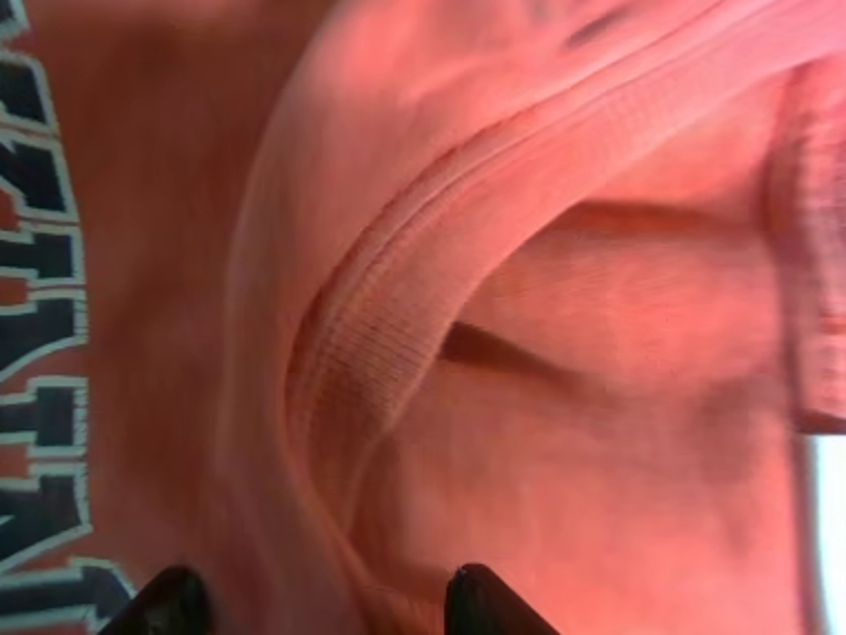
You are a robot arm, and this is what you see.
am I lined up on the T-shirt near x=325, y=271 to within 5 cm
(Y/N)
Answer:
Y
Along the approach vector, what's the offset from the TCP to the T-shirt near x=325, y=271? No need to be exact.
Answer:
3 cm
